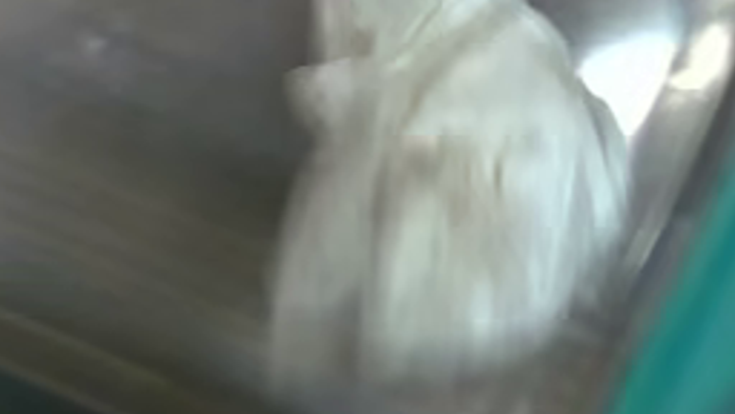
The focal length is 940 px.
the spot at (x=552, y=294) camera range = 23.1 cm
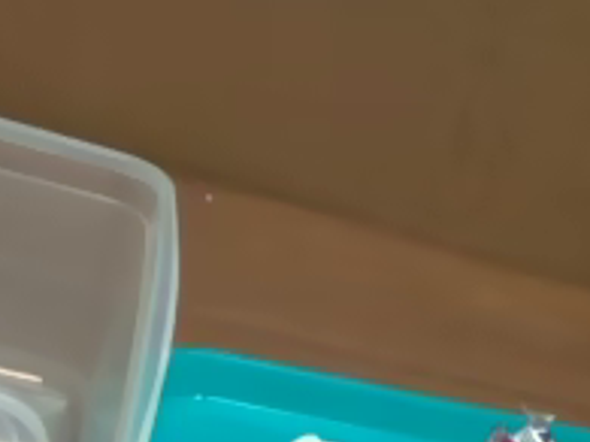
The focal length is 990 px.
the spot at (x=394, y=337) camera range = 51.3 cm
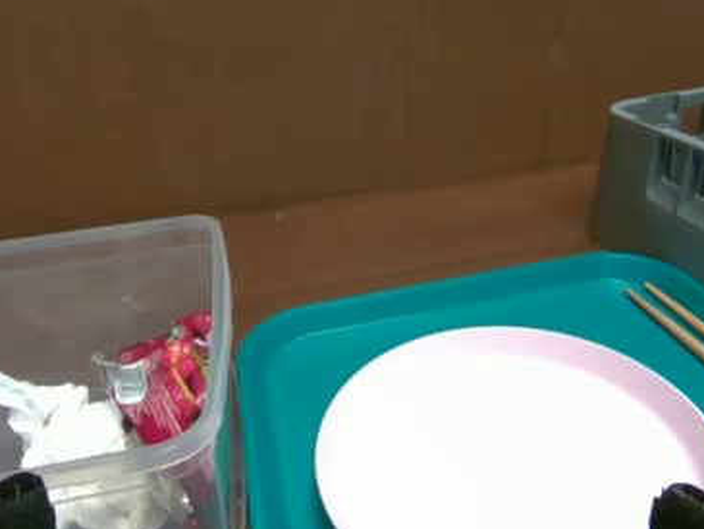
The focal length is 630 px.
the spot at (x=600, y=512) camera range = 26.7 cm
